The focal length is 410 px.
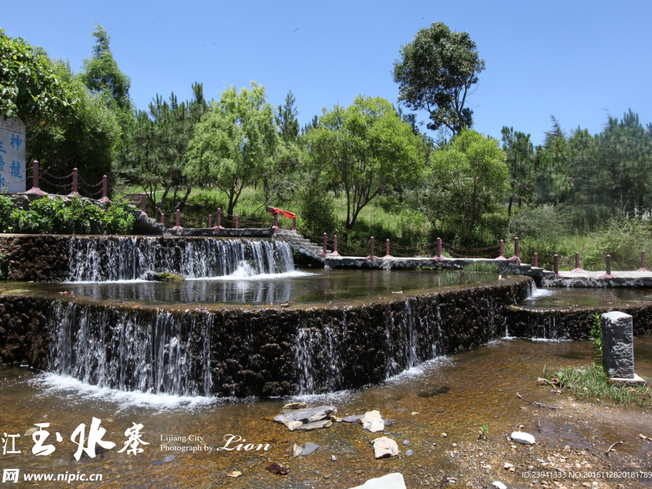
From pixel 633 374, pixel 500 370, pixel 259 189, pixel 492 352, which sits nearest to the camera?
pixel 633 374

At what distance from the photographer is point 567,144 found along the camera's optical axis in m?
30.7

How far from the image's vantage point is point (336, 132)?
72.4ft

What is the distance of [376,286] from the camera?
35.3 feet

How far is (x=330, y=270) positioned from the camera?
17.2 metres

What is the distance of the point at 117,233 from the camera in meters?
15.2

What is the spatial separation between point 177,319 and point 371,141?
17.9m

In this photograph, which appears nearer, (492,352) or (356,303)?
(356,303)

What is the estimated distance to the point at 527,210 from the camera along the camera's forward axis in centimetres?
2401

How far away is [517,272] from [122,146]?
24511 mm

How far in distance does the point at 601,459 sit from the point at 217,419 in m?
3.92

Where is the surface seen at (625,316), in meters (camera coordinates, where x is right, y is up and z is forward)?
(4.01, -0.96, 5.63)

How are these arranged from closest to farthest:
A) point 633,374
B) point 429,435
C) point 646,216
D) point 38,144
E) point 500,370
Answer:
point 429,435, point 633,374, point 500,370, point 38,144, point 646,216

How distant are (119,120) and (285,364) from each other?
89.6 feet

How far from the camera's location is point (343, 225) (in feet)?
84.8

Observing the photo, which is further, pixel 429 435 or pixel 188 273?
pixel 188 273

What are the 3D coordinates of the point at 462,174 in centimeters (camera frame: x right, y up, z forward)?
(771, 396, 2351)

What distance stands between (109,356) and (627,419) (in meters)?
6.65

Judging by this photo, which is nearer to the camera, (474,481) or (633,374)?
(474,481)

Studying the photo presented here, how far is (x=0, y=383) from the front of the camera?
18.9 feet

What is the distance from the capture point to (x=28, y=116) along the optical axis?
1561cm

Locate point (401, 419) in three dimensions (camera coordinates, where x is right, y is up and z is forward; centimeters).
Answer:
(88, -202, 480)

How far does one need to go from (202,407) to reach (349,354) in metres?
2.16
